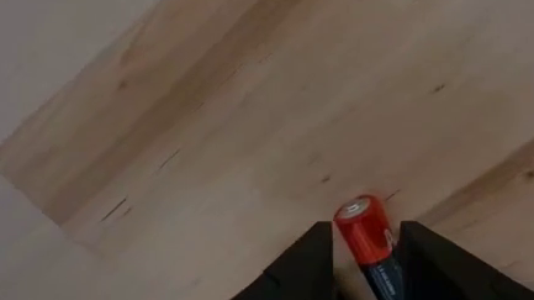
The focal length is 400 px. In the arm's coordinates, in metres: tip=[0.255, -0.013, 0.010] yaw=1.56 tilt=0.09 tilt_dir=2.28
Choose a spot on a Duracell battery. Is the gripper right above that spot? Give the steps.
Duracell battery: pixel (366, 269)
Going straight down, the gripper lands at: (360, 232)
Gap right in the image ≈ 0.002 m
Gap up in the image ≈ -0.011 m
Image right, in the arm's axes = (cos(yaw), sin(yaw)) = (cos(1.56), sin(1.56)) = (0.011, 1.000)
Image up, in the arm's axes = (-sin(yaw), cos(yaw)) = (-1.000, 0.011)
Move = gap right * image right + gap up * image up = 0.002 * (0.011, 1.000) + (-0.011) * (-1.000, 0.011) = (0.011, 0.002) m
Target = tip + move = (0.255, -0.013) + (0.011, 0.002) = (0.266, -0.011) m
Length of the move = sqrt(0.011^2 + 0.002^2) = 0.011 m
Lined up (within 0.02 m)? 0.011 < 0.02, so yes
